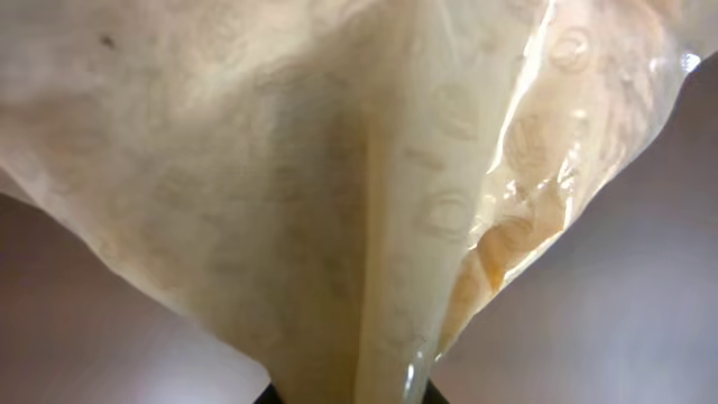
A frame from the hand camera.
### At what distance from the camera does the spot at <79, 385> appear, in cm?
19.9 cm

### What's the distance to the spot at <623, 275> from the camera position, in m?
0.167 m

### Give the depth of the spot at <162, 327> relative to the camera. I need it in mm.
191 mm

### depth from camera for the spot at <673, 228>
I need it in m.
0.162 m

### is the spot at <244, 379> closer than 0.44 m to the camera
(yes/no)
yes

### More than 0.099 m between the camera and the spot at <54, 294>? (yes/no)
yes

